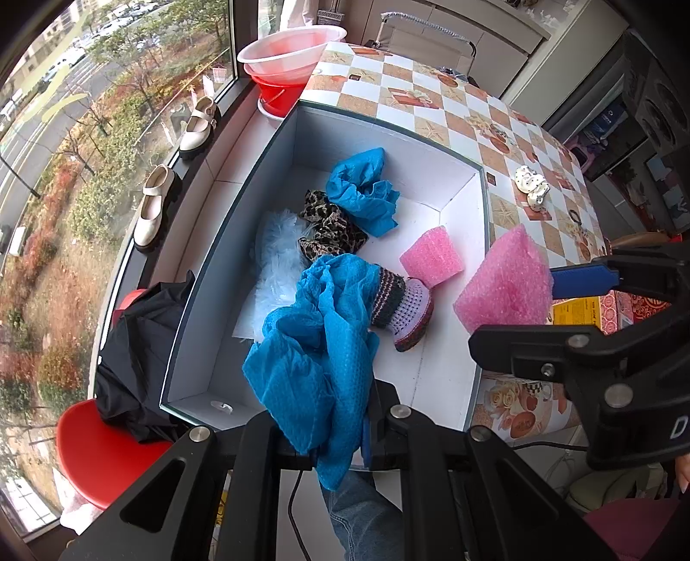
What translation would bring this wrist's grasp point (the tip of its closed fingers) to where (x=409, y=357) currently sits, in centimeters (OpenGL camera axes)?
(7.3, -2.9, -12.6)

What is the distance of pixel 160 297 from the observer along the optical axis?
0.406 metres

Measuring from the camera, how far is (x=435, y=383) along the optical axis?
217mm

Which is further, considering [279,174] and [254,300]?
[279,174]

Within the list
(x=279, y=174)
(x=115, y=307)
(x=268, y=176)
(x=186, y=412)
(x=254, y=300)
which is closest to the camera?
(x=186, y=412)

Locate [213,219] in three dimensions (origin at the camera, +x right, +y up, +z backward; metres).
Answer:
(-0.437, 0.264, -0.830)

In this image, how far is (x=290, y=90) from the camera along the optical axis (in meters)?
0.721

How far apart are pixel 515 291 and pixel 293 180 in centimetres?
26.8

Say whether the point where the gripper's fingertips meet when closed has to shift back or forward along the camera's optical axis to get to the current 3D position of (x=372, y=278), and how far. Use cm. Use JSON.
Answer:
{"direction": "back", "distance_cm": 1.9}

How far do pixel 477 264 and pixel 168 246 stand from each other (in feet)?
2.606

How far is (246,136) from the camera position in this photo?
0.937 metres

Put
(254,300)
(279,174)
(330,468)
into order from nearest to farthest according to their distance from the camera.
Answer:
(330,468), (254,300), (279,174)

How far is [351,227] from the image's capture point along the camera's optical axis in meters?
0.274

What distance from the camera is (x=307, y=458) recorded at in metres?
0.067

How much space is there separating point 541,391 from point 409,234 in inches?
11.57

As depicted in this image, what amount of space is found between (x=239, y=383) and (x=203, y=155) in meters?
0.825

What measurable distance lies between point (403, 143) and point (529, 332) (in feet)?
0.767

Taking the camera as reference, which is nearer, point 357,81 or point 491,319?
point 491,319

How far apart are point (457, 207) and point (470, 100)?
408 mm

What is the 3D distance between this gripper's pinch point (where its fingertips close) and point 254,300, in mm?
97

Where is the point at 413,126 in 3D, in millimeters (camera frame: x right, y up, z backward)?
(123, 277, -360)

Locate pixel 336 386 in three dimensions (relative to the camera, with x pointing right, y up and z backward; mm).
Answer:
(-1, -28, -79)

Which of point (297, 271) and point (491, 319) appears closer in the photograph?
point (491, 319)

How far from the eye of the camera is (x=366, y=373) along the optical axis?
0.271 feet

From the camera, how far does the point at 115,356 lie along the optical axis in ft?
1.086

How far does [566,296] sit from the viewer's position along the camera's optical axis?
4.40 inches

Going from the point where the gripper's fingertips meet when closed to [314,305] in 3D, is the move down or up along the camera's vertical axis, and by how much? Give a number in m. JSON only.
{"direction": "up", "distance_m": 0.031}
